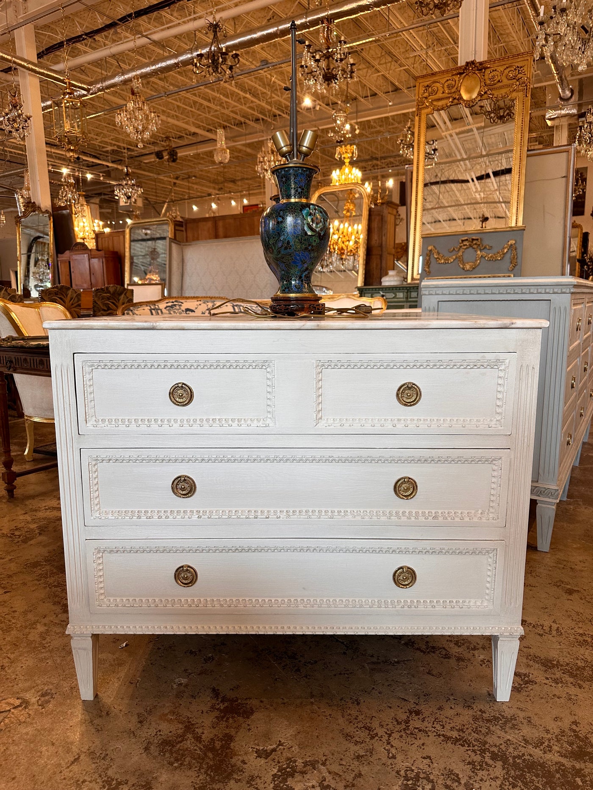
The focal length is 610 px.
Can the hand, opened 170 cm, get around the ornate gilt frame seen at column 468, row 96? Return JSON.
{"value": true}
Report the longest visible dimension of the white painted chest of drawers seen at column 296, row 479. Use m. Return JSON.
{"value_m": 1.004}
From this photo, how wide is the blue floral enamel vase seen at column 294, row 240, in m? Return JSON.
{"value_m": 0.157}
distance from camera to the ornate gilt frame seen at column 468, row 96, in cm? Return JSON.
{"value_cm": 376.4}
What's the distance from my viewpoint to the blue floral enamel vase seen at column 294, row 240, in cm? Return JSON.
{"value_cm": 139.2}
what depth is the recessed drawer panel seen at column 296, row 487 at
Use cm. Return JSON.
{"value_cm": 132.4}
